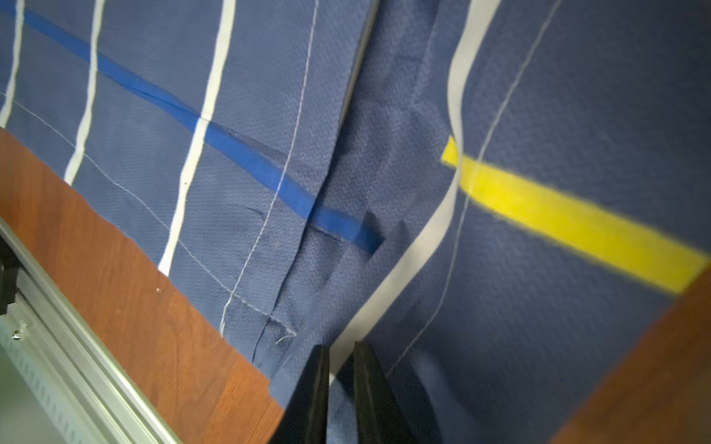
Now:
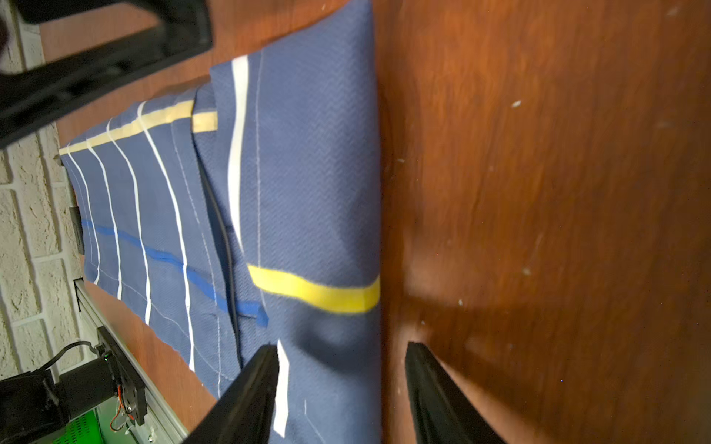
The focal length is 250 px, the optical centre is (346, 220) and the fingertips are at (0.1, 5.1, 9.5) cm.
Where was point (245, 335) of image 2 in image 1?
[309, 257]
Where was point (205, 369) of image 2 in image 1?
[201, 279]
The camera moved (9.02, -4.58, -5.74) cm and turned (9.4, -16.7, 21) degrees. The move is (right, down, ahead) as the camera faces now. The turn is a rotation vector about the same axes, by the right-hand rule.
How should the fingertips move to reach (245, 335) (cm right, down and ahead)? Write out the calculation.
Same point in image 1: (309, 257)
Lens distortion: small
With the camera's turn undone = (309, 257) rotated by (-9.4, 16.7, -21) degrees = (405, 298)
Shift in x = 405 - 245 = 160 px
Pixels from centre = 405 - 346 = 59 px
Depth = (focal length * move right - pixels from centre * move ahead) / shift = (250 * 9.02 - 59 * (-5.74)) / 160 = (2255 - (-338.66)) / 160 = 2593.66 / 160 = 16.2 cm
Right of the camera ~ -6.6 cm
Down from the camera ~ 7.0 cm
Offset = (right, down, depth) - fingertips = (-6.6, 7.0, 16.2) - (0.1, 5.1, 9.5) = (-6.7, 1.9, 6.7) cm
Between the fingers? no
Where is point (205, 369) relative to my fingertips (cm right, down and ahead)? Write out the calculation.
Same point in image 1: (201, 279)
Lens distortion: small
With the camera's turn undone = (201, 279) rotated by (-9.4, 16.7, -21) degrees = (315, 350)
Shift in x = 315 - 205 = 110 px
Pixels from centre = 315 - 346 = -31 px
Depth = (focal length * move right - pixels from centre * move ahead) / shift = (250 * 9.02 - (-31) * (-5.74)) / 110 = (2255 - 177.94) / 110 = 2077.06 / 110 = 18.9 cm
Right of the camera ~ -10.7 cm
Down from the camera ~ 10.6 cm
Offset = (right, down, depth) - fingertips = (-10.7, 10.6, 18.9) - (0.1, 5.1, 9.5) = (-10.8, 5.5, 9.4) cm
Between the fingers? no
